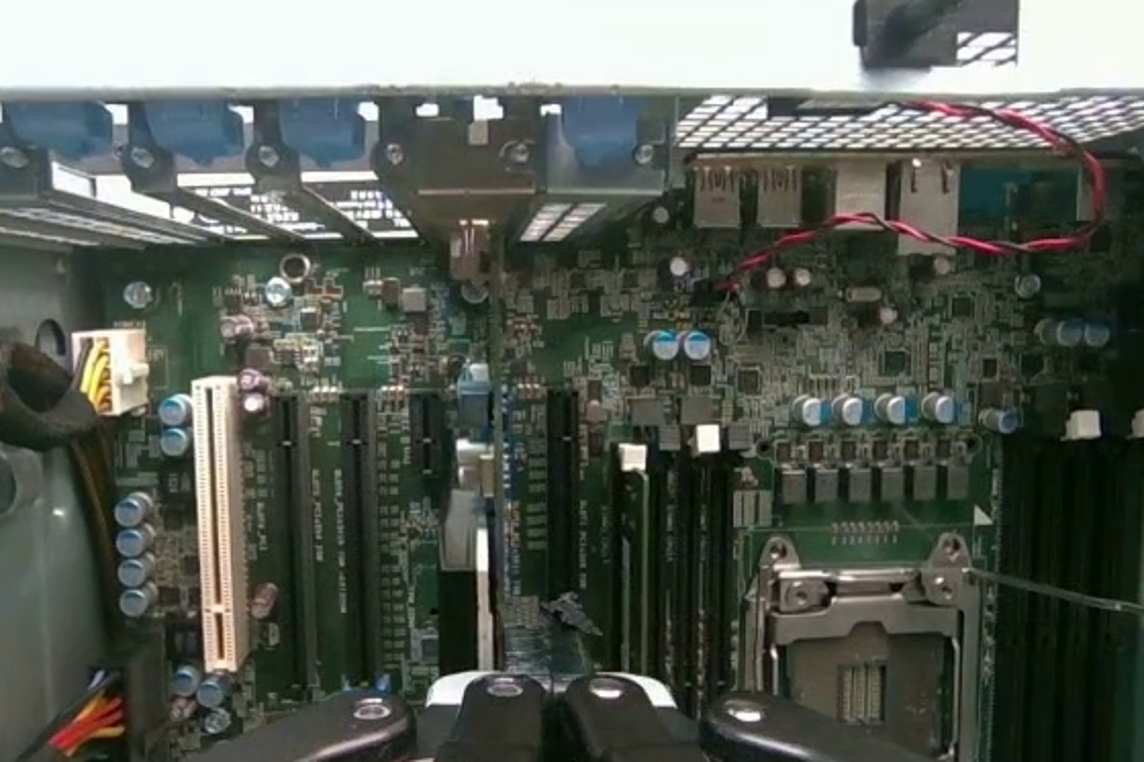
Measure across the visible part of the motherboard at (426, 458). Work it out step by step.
Real span ~ 27.3 cm
Endpoints: (117, 451), (1001, 471)
Span in the image = sqrt((1001 - 117)**2 + (471 - 451)**2) = 884 px
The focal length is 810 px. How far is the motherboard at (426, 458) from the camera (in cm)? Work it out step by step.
Distance = focal length * real span / span in the image = 810 * 27.3 / 884 = 25.0 cm
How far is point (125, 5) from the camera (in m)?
0.087
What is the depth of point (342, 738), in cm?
9.4
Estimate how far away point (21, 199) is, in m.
0.132
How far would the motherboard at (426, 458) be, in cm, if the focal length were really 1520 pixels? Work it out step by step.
Distance = focal length * real span / span in the image = 1520 * 27.3 / 884 = 46.9 cm
